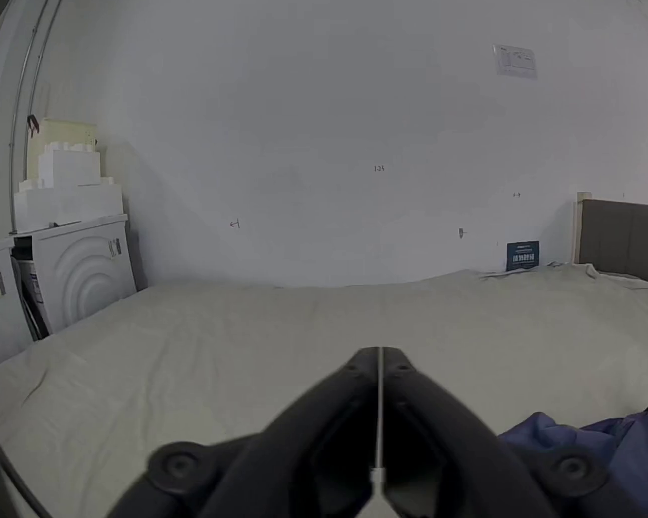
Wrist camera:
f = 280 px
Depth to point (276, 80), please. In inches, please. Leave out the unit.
41.2
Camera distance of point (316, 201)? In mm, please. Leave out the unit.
1148
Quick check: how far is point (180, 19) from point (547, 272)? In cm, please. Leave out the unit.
216.2
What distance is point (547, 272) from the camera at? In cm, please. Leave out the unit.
88.9
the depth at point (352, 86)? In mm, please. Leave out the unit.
1007
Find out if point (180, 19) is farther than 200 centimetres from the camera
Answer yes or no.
No
